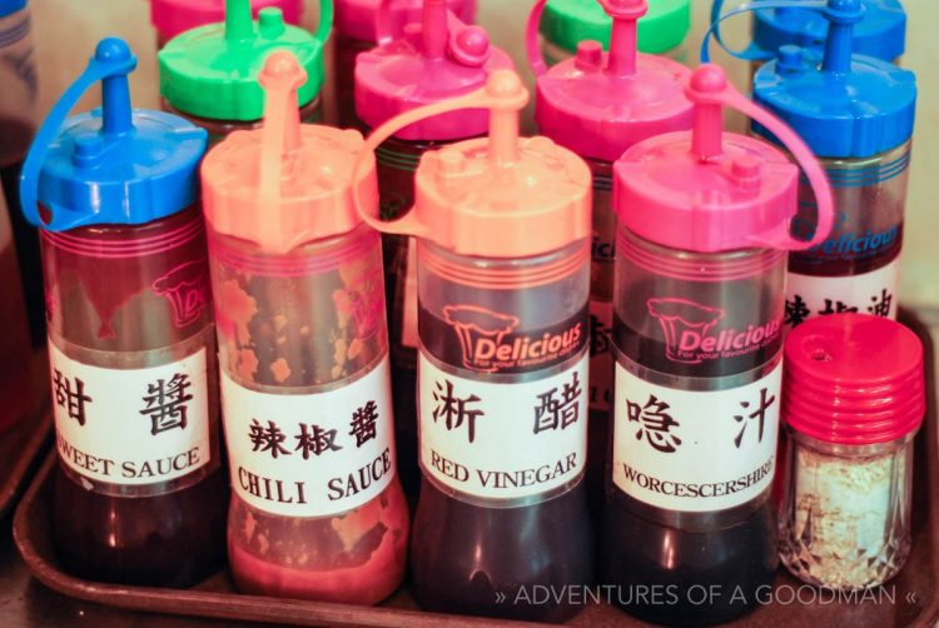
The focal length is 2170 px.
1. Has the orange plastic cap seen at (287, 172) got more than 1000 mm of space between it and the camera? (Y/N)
N
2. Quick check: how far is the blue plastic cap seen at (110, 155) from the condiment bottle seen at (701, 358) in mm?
Best guess: 215 mm.
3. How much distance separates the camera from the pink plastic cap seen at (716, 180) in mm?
Roughly 725 mm from the viewpoint.
